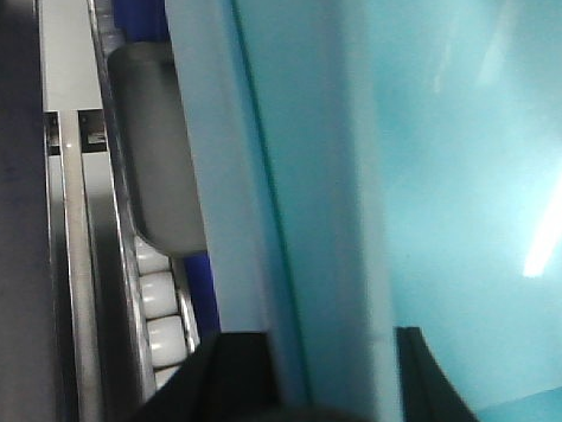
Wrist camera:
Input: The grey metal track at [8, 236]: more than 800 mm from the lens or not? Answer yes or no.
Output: No
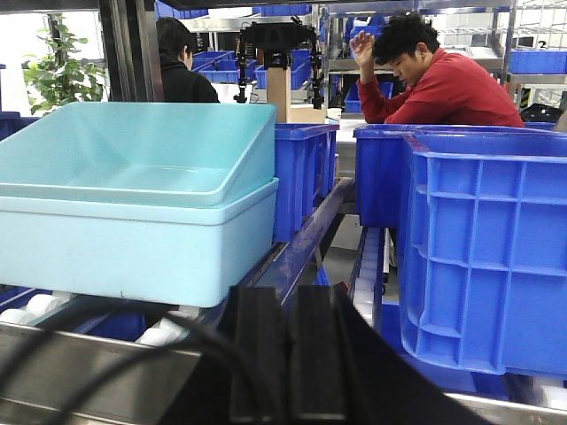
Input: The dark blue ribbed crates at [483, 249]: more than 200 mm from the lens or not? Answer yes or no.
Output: Yes
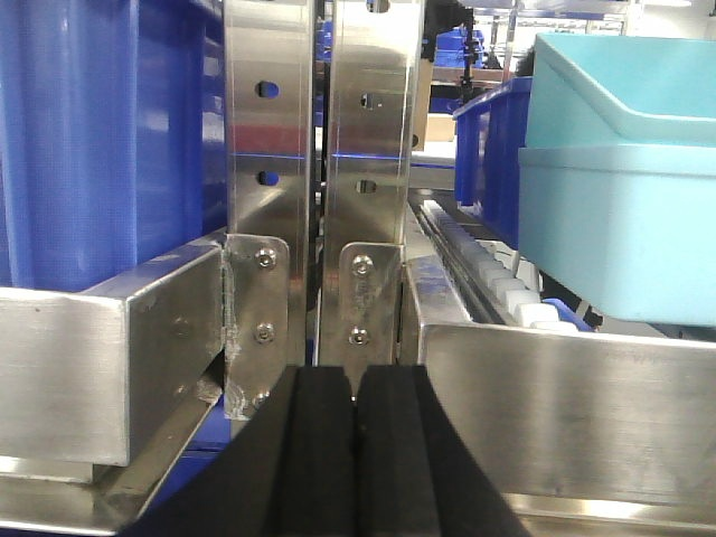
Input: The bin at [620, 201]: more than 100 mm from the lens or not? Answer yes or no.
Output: Yes
